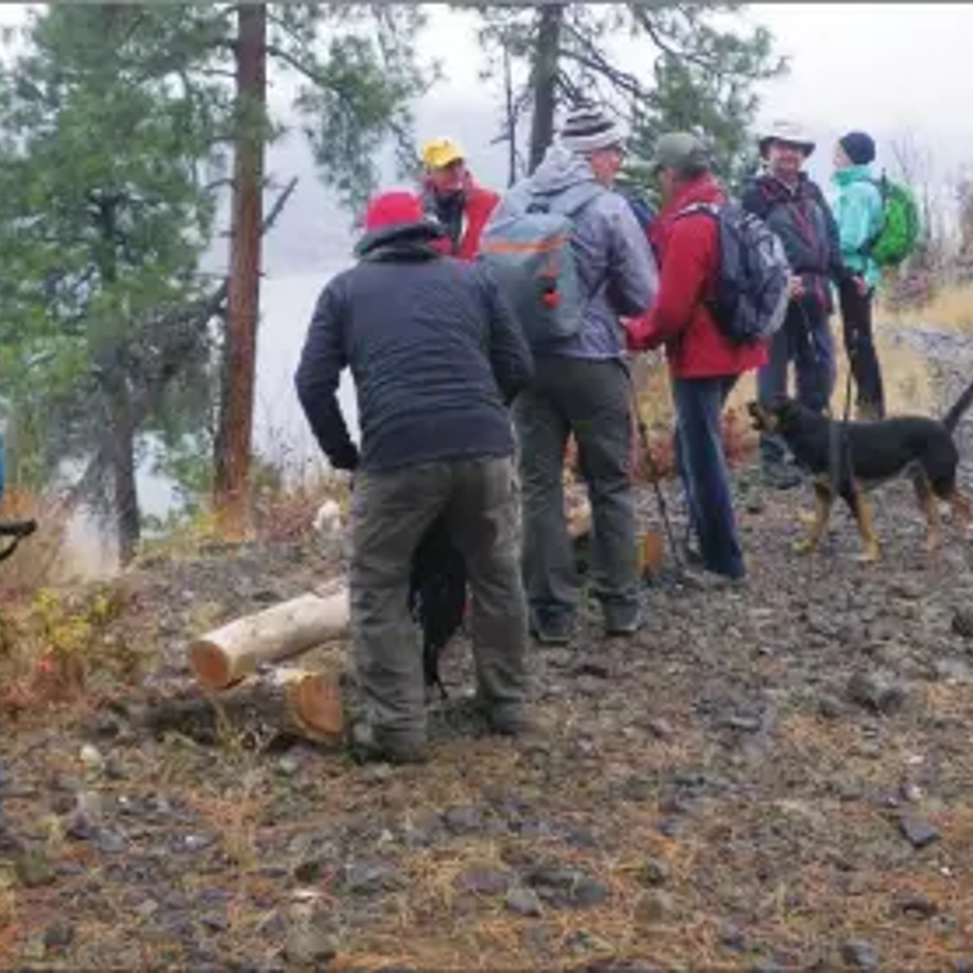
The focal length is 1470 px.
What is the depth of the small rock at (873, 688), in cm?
557.0
